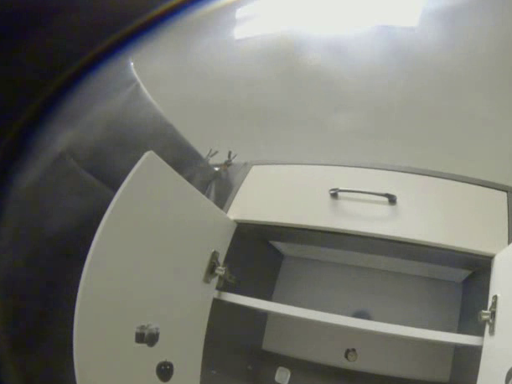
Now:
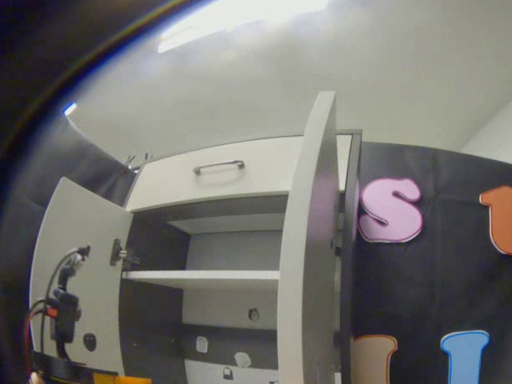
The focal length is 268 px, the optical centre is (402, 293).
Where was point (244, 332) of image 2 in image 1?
[333, 370]
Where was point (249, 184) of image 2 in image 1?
[403, 227]
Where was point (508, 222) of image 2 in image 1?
out of view
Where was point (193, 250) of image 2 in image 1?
[285, 274]
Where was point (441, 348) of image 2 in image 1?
out of view
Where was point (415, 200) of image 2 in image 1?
out of view
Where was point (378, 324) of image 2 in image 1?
hidden
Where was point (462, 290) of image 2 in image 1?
out of view
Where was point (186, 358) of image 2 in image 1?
out of view
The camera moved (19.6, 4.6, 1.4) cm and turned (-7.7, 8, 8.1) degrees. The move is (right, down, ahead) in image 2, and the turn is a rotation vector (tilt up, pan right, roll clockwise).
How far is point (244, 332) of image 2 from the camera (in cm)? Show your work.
In image 1: (333, 370)
Lens distortion: too large to triangulate
Estimated depth ≈ 62.6 cm
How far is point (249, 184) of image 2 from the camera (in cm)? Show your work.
In image 1: (403, 227)
Lens distortion: too large to triangulate
Estimated depth ≈ 38.4 cm
